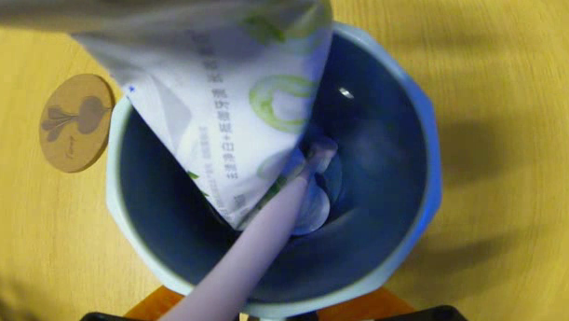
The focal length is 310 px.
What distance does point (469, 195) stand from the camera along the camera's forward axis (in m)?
0.15

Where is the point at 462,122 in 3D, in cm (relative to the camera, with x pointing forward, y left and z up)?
(15.7, -10.8, 2.2)

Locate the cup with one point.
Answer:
(404, 214)

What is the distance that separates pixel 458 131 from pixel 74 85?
279 mm

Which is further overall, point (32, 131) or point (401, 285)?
point (32, 131)

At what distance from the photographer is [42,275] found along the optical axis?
178 mm

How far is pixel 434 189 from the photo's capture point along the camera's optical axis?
0.226 feet

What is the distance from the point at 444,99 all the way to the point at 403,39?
0.166ft

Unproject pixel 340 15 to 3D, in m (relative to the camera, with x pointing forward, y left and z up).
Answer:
(0.175, -0.039, 0.108)

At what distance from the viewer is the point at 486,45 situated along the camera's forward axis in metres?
0.16

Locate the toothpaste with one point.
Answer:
(190, 48)

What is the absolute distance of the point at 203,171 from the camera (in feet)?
0.24

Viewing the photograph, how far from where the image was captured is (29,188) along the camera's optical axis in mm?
188

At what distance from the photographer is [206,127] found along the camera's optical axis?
64 millimetres

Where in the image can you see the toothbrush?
(217, 285)

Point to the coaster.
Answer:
(76,122)

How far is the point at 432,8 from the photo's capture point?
6.49 inches

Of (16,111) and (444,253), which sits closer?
(444,253)

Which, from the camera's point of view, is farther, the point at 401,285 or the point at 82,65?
the point at 82,65

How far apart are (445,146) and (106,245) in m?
0.23

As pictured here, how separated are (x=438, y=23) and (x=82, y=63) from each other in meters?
0.28
